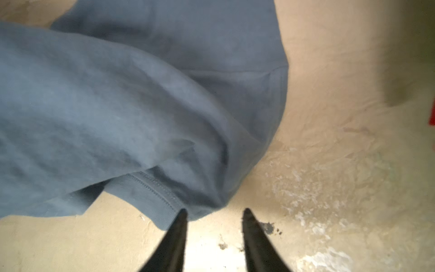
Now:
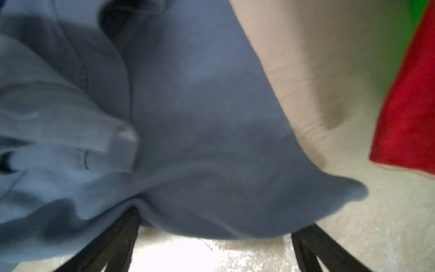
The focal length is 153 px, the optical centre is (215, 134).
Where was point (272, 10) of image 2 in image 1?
[348, 8]
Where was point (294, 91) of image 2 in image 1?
[360, 71]
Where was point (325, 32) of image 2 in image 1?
[397, 25]
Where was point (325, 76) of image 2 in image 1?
[393, 61]
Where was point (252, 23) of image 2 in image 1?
[329, 17]
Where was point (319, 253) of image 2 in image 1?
on the gripper
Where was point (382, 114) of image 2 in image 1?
out of view
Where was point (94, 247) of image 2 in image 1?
on the gripper
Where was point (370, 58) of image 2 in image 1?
out of view
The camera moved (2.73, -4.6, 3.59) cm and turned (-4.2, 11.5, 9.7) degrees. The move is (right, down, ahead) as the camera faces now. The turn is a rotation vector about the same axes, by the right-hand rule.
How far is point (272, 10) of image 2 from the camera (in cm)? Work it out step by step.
Same point in image 1: (348, 8)
Lens distortion: small, but non-square pixels can throw off triangulation
Depth ≈ 9.9 cm
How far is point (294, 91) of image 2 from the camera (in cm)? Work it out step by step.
Same point in image 1: (360, 71)
Lens distortion: small
Corrected for the turn = (360, 71) rotated by (4.2, -11.5, -9.7) degrees = (303, 49)
Parallax in y = 49 - 91 = -42 px
Pixels from centre = 49 - 134 = -85 px
Depth = (focal length · move down - pixels from centre · move ahead) / parallax = (153 · (-4.6) - (-85) · 3.59) / (-42) = (-703.8 - (-305.15)) / (-42) = -398.65 / (-42) = 9.5 cm
